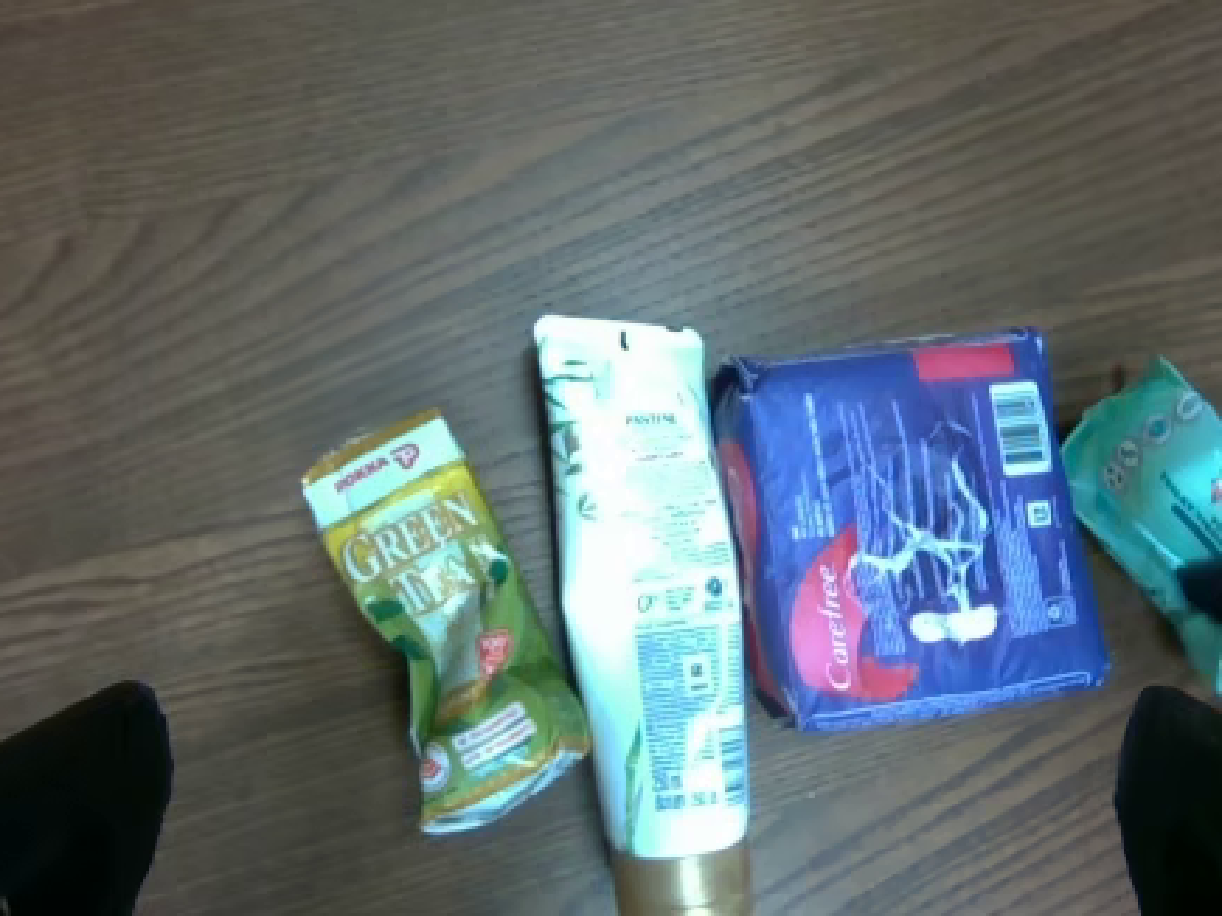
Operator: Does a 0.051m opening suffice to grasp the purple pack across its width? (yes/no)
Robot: no
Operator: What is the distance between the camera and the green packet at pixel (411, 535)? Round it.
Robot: roughly 0.30m
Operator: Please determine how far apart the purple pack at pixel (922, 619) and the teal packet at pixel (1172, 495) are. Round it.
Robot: roughly 0.11m
